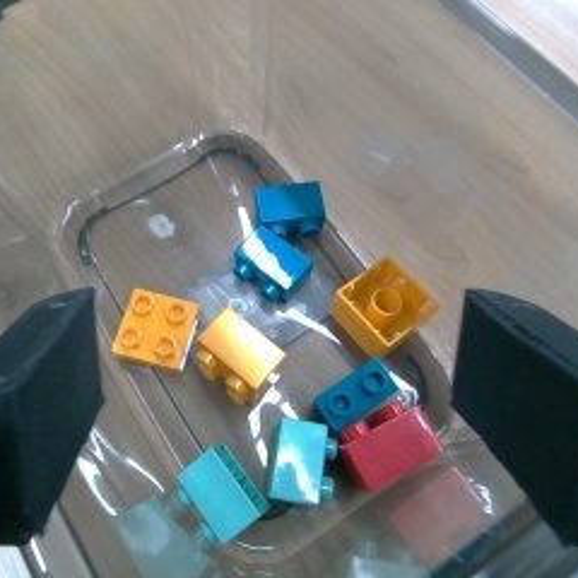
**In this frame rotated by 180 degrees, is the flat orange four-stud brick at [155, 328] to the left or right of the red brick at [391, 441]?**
right

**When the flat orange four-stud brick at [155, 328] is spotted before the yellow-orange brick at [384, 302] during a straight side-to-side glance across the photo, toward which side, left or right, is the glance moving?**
right

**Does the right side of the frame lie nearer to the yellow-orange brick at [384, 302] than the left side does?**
yes

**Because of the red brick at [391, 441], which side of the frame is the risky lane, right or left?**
right

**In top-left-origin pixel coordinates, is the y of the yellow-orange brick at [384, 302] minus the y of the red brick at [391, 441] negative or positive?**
negative

